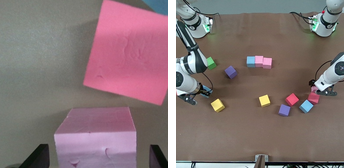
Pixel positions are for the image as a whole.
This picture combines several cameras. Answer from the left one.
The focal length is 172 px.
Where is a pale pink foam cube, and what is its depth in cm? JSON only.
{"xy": [96, 156], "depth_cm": 13.5}
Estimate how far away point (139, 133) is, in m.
0.196
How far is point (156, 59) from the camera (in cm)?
11.7
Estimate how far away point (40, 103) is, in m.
0.188
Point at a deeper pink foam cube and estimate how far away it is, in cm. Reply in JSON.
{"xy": [136, 57], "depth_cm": 11.7}
